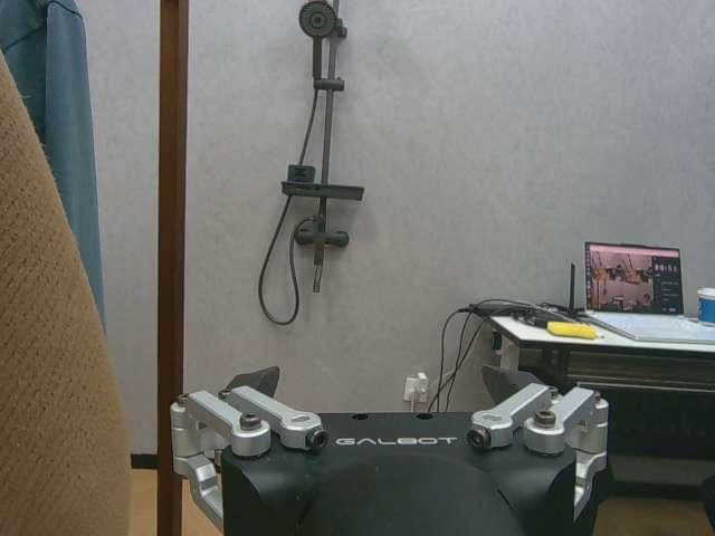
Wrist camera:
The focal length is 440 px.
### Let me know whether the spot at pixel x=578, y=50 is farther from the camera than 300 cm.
Nope.

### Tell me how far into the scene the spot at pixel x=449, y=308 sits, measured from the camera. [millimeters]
Maybe 1665 mm.

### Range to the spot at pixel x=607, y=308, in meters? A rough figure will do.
It's roughly 1.43 m from the lens.

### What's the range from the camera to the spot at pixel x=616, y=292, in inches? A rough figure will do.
The depth is 57 in.

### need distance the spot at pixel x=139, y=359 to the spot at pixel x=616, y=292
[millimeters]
Close to 1729 mm.

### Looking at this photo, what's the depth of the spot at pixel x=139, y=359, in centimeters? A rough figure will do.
I'd say 168 cm.

